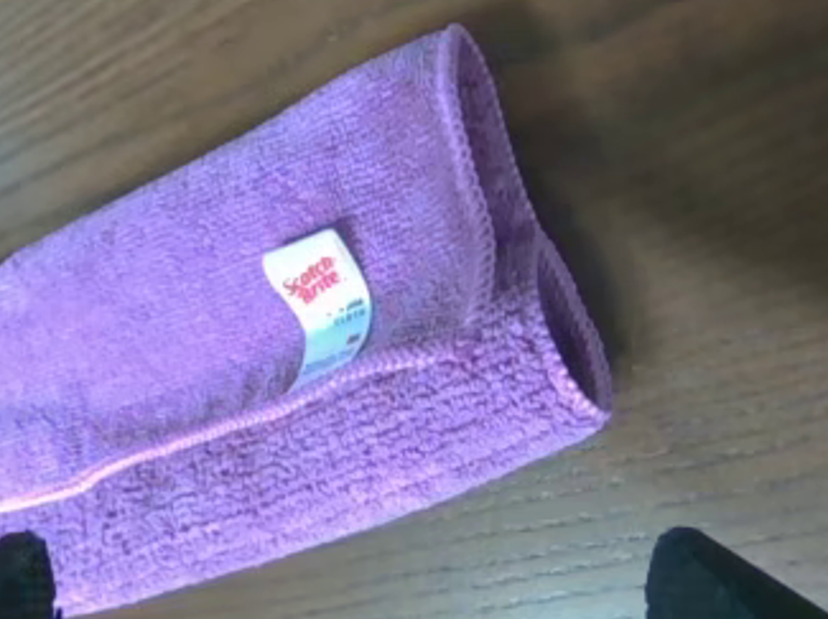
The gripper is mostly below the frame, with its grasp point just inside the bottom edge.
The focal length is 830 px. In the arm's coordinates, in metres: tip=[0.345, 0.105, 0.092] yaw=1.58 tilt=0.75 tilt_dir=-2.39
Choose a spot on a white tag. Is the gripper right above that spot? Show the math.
White tag: pixel (314, 273)
Where the gripper would land: (589, 492)
Gap right in the image ≈ -0.054 m
Gap up in the image ≈ 0.048 m
Image right, in the arm's axes = (cos(yaw), sin(yaw)) = (cos(1.58), sin(1.58)) = (-0.009, 1.000)
Image up, in the arm's axes = (-sin(yaw), cos(yaw)) = (-1.000, -0.009)
Move = gap right · image right + gap up · image up = -0.054 · (-0.009, 1.000) + 0.048 · (-1.000, -0.009) = (-0.048, -0.054) m
Target = tip + move = (0.345, 0.105) + (-0.048, -0.054) = (0.297, 0.051) m
Distance to move = √((-0.048)² + (-0.054)²) = 0.072 m
Lined up (within 0.02 m)? 0.072 ≥ 0.02, so no
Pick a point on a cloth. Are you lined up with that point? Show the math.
Cloth: pixel (72, 408)
Where the gripper would land: (589, 492)
Gap right in the image ≈ -0.138 m
Gap up in the image ≈ 0.015 m
Image right, in the arm's axes = (cos(yaw), sin(yaw)) = (cos(1.58), sin(1.58)) = (-0.009, 1.000)
Image up, in the arm's axes = (-sin(yaw), cos(yaw)) = (-1.000, -0.009)
Move = gap right · image right + gap up · image up = -0.138 · (-0.009, 1.000) + 0.015 · (-1.000, -0.009) = (-0.014, -0.138) m
Target = tip + move = (0.345, 0.105) + (-0.014, -0.138) = (0.331, -0.033) m
Distance to move = √((-0.014)² + (-0.138)²) = 0.139 m
Lined up (within 0.02 m)? 0.139 ≥ 0.02, so no
